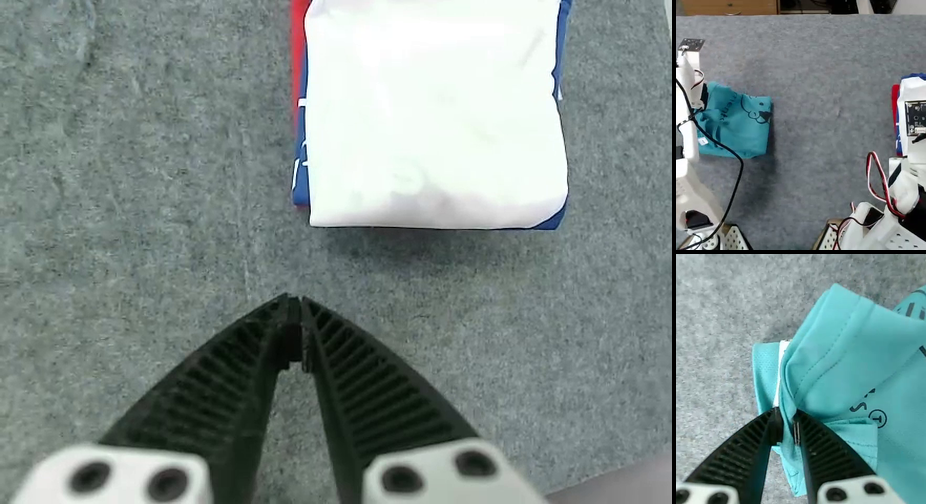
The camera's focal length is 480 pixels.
Q1. Report the point-to-point distance between the spot at pixel 553,484 and the white shirt located at 434,109. Answer in millimetres.
A1. around 271 millimeters

Q2. How far back from the lens is the white shirt located at 434,109, in millimetres?
A2. around 270 millimeters

Q3. Please give distance of the spot at pixel 189,390 from the spot at pixel 258,167. Answer in millimetres.
A3. around 217 millimeters

Q4. What is the distance between the spot at pixel 630,409 and the spot at pixel 170,32, measured point to point, in millimetres?
A4. around 421 millimeters

Q5. What's the depth to the spot at pixel 170,32, in millimetres?
A5. around 289 millimeters

Q6. Estimate the real-world distance between the spot at pixel 554,98 and the spot at pixel 227,62. Answer in millimetres.
A6. around 199 millimeters

